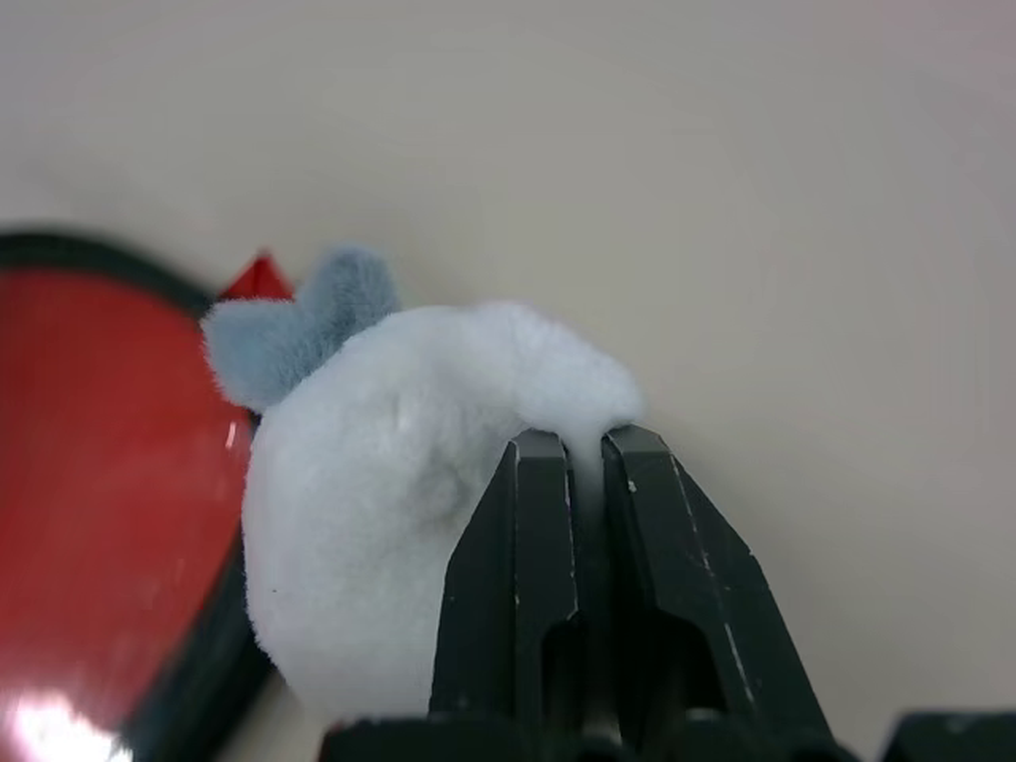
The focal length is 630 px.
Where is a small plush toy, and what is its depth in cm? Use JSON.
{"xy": [383, 437], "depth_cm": 9.4}
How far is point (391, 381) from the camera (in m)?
0.100
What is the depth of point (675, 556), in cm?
6.5
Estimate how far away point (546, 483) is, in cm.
7.6
